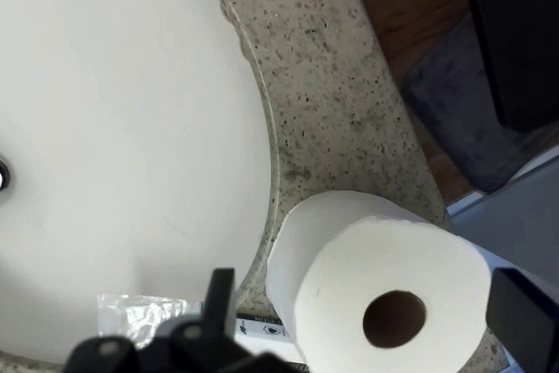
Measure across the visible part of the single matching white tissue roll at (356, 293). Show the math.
Physical size ≈ 16.7 cm
Edges: (270, 249), (473, 354)
Apparent size = √((473 − 270)² + (354 − 249)²) = 229 px
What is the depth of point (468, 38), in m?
1.217
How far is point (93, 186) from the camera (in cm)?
49.0
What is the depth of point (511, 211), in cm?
132.0
